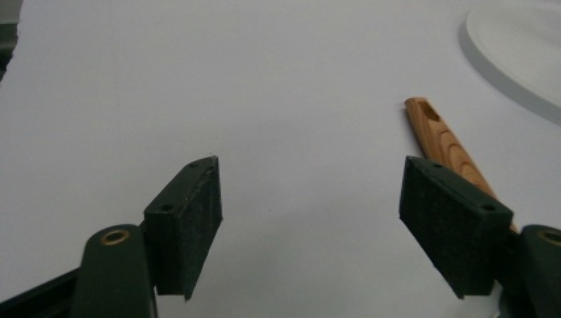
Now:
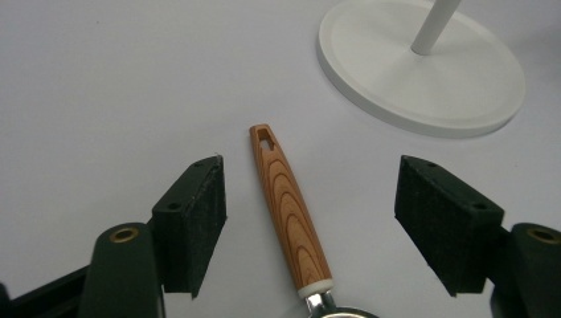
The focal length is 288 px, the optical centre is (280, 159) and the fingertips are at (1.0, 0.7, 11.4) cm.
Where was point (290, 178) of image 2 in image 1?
[464, 150]
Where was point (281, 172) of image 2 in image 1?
[454, 143]
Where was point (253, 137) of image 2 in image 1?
[412, 108]
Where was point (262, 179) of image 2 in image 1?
[431, 147]
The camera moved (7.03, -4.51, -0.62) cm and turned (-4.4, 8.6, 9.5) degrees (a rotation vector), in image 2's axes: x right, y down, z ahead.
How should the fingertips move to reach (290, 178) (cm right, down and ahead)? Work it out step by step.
Same point in image 1: (464, 150)
Lens distortion: small
Corrected for the turn = (464, 150) rotated by (4.4, -8.6, -9.5) degrees = (404, 105)
Parallax in x = 404 − 290 = 114 px
Pixels from centre = 404 − 280 = 124 px
Depth = (focal length × move right − pixels from centre × move ahead) / parallax = (288 × 7.03 − 124 × (-0.62)) / 114 = (2024.64 − (-76.88)) / 114 = 2101.52 / 114 = 18.4 cm
Right of the camera = (x − centre x) × depth / focal length = (290 − 280) × 18.4 / 288 = 0.6 cm
Down from the camera = (y − centre y) × depth / focal length = (178 − 159) × 18.4 / 288 = 1.2 cm
From the fingertips = (right, down, depth) − fingertips = (0.6, 1.2, 18.4) − (1.0, 0.7, 11.4) = (-0.4, 0.5, 7.0) cm
Is that point where the fingertips would close? no
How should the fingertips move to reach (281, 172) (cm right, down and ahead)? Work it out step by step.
Same point in image 1: (454, 143)
Lens distortion: small
Corrected for the turn = (454, 143) rotated by (4.4, -8.6, -9.5) degrees = (395, 99)
Parallax in x = 395 − 281 = 114 px
Pixels from centre = 395 − 280 = 115 px
Depth = (focal length × move right − pixels from centre × move ahead) / parallax = (288 × 7.03 − 115 × (-0.62)) / 114 = (2024.64 − (-71.3)) / 114 = 2095.94 / 114 = 18.4 cm
Right of the camera = (x − centre x) × depth / focal length = (281 − 280) × 18.4 / 288 = 0.1 cm
Down from the camera = (y − centre y) × depth / focal length = (172 − 159) × 18.4 / 288 = 0.8 cm
From the fingertips = (right, down, depth) − fingertips = (0.1, 0.8, 18.4) − (1.0, 0.7, 11.4) = (-0.9, 0.1, 7.0) cm
Is that point where the fingertips would close? no
